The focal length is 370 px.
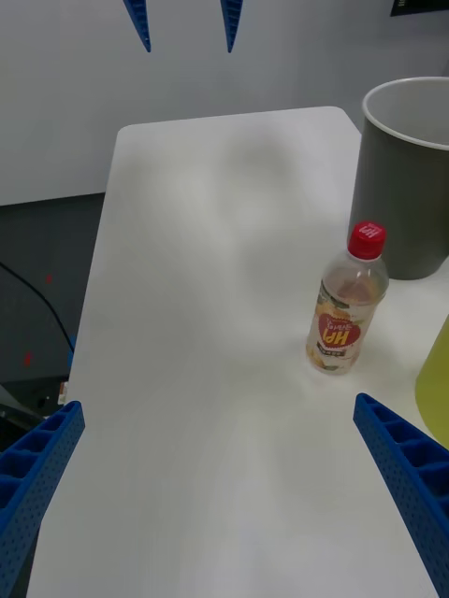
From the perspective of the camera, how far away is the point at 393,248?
53.0 centimetres

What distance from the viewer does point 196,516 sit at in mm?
375

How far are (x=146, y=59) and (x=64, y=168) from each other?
0.68m

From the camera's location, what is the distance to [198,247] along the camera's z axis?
646 mm

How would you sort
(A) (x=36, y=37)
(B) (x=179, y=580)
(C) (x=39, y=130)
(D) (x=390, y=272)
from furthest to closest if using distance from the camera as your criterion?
(C) (x=39, y=130)
(A) (x=36, y=37)
(D) (x=390, y=272)
(B) (x=179, y=580)

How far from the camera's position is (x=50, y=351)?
1.42 meters

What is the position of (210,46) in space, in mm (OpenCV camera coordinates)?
(-41, -1100, 1562)

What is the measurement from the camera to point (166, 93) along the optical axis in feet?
5.50

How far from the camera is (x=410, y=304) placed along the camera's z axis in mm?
544

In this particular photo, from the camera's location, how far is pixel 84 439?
0.42 meters

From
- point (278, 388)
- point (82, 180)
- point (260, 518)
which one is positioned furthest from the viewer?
point (82, 180)

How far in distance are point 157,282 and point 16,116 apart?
1.57 metres

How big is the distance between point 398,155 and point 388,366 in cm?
26.3

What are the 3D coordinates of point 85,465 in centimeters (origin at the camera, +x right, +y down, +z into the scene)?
(-15.0, 18.3, 40.6)

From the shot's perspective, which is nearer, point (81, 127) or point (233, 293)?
point (233, 293)

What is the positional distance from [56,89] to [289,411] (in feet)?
5.77

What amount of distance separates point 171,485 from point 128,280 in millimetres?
321

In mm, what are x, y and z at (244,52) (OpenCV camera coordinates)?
(106, -1097, 1600)

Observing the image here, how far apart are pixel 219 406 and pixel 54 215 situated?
1828 mm

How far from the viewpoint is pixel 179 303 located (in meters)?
0.56

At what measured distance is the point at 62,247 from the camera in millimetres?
1782

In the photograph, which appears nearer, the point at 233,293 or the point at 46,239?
the point at 233,293
